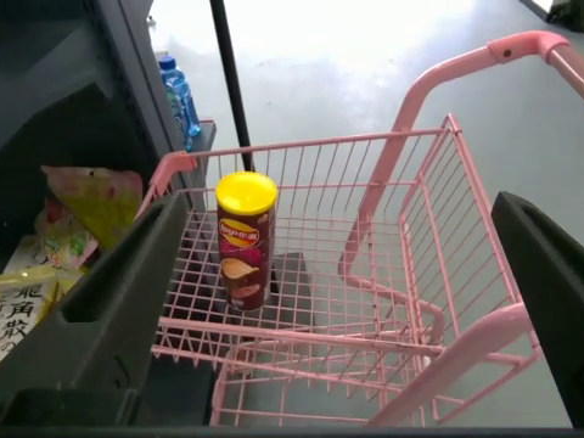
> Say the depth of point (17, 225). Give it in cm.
70.7 cm.
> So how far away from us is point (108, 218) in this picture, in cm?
60.6 cm.
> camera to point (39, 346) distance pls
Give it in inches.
2.8 in.
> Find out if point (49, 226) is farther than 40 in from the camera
No.
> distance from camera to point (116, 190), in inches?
23.0 in.
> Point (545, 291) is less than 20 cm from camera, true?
Yes.
